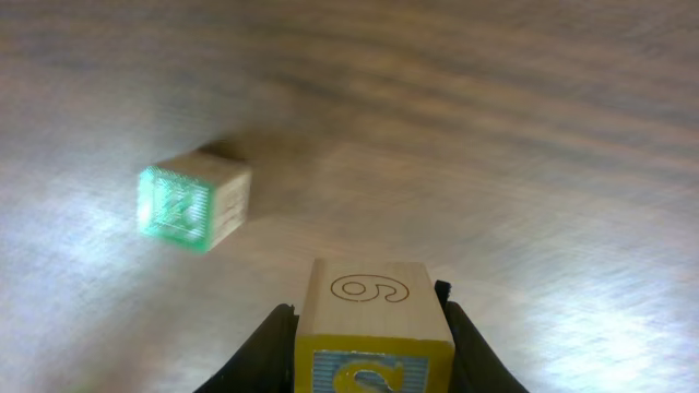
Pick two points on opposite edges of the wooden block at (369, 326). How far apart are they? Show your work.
Actual size ≈ 3.0 cm
Edge pixels: (298, 326), (447, 326)
Size in pixels = 447 - 298 = 149 px
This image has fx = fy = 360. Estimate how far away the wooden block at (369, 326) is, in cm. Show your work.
Depth = focal length * actual size / size in pixels = 360 * 3.0 / 149 = 7.2 cm
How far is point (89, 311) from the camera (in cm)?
20.9
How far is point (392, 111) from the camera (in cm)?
14.2
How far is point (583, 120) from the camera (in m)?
0.130
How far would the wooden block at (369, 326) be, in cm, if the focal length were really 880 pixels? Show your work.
Depth = focal length * actual size / size in pixels = 880 * 3.0 / 149 = 17.7 cm
